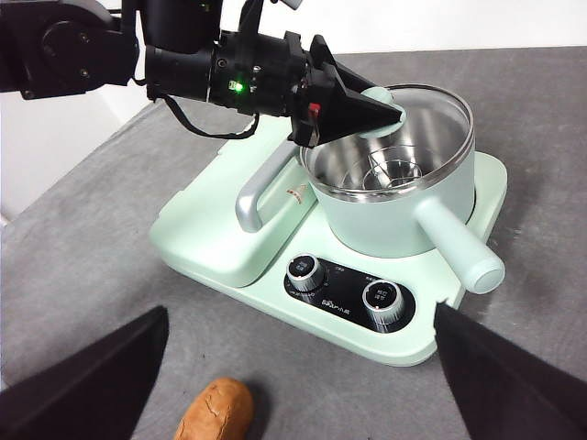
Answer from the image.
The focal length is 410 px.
Compared with the jaws, is the orange-brown rough-skinned potato on the left or the right?
left

If the end effector travels 8 cm straight along where it's pointed, does it stop short of the orange-brown rough-skinned potato?
yes

